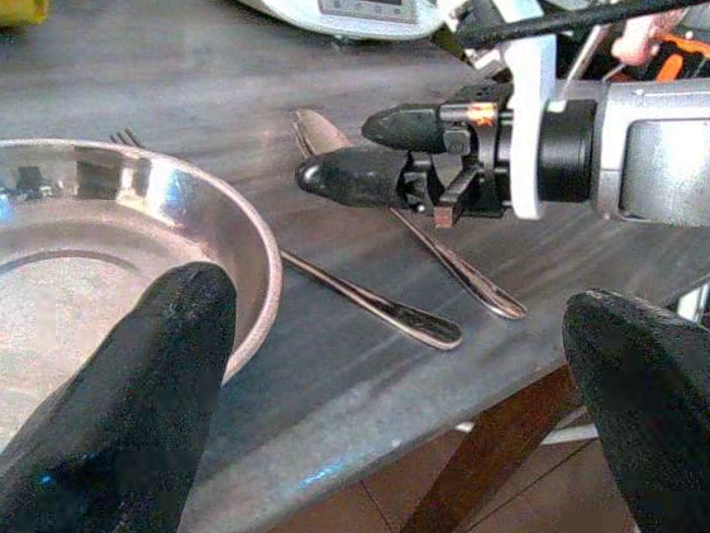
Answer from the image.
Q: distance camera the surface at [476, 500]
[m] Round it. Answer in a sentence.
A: The distance from the camera to the surface at [476, 500] is 0.72 meters.
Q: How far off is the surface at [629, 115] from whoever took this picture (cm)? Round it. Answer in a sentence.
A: The depth of the surface at [629, 115] is 19 centimeters.
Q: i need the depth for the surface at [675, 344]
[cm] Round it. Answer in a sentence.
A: Along the camera's viewing axis, the surface at [675, 344] is 7 centimeters out.
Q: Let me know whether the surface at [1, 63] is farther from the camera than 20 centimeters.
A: yep
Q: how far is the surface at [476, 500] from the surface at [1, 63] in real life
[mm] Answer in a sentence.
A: The vector from the surface at [1, 63] to the surface at [476, 500] has a length of 727 millimeters.
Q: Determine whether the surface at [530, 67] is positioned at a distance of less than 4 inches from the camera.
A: nope
